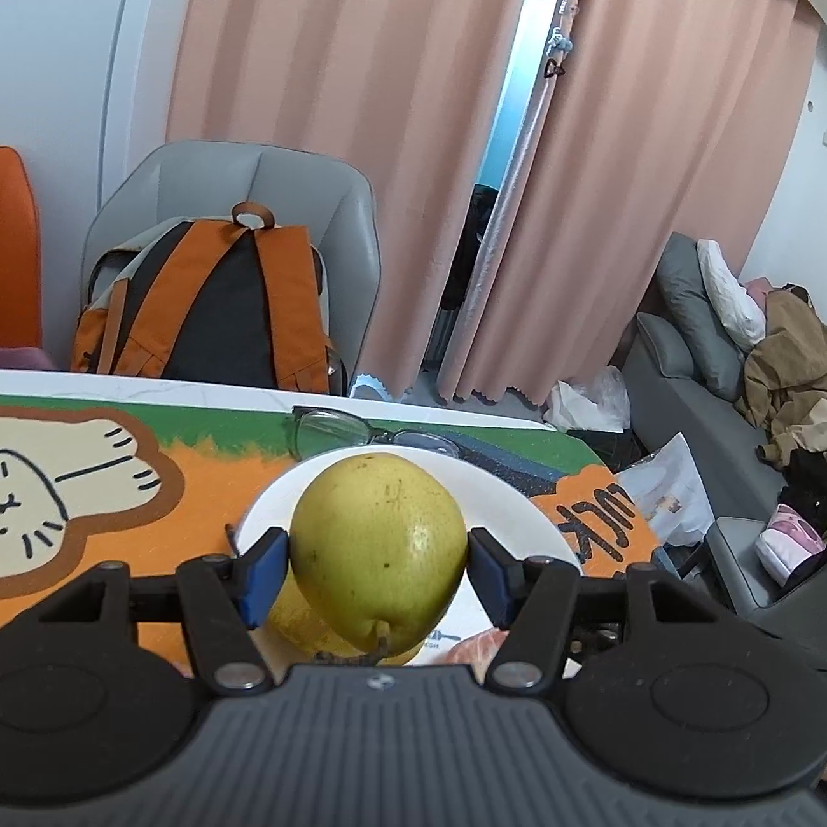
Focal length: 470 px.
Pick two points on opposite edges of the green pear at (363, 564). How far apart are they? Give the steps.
True size: about 5.2 cm
Endpoints: (319, 615), (437, 482)
Size in the image = sqrt((437 - 319)^2 + (615 - 482)^2) = 178 px
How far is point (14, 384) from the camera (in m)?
0.327
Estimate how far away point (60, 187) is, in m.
0.688
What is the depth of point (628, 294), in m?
1.703
